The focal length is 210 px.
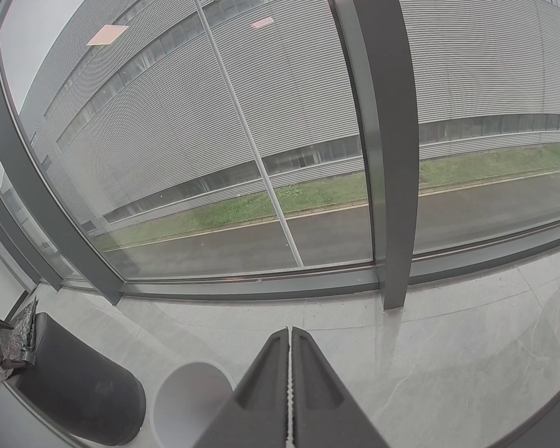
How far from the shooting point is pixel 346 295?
67.5 centimetres

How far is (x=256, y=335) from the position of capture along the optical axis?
0.67 m

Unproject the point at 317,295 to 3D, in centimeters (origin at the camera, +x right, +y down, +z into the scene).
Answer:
(13.2, 25.5, 70.6)

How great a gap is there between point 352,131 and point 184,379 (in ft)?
2.36

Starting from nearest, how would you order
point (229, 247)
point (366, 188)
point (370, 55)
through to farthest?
point (370, 55) → point (366, 188) → point (229, 247)

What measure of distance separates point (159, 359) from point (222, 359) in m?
0.31

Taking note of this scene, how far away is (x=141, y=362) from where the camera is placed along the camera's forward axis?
679 millimetres

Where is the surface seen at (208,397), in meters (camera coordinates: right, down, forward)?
(-0.201, 0.479, 0.457)

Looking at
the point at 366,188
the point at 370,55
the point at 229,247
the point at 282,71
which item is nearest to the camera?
the point at 370,55

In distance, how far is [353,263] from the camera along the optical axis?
0.70 m

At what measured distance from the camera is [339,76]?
0.38 metres

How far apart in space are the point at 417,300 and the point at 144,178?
98.4 cm

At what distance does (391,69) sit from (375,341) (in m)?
0.64

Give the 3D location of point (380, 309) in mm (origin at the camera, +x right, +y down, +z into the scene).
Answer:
(318, 274, 590)

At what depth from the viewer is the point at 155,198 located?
0.67 m

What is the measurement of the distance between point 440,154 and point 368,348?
0.57 metres

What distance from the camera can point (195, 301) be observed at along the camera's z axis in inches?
34.72

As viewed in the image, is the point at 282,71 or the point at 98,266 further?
the point at 98,266

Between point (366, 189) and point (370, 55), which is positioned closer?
point (370, 55)

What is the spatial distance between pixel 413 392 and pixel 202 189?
0.82 meters

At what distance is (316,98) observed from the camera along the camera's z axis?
0.42 meters

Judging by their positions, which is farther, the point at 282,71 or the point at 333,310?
the point at 333,310

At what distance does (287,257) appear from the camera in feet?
2.42
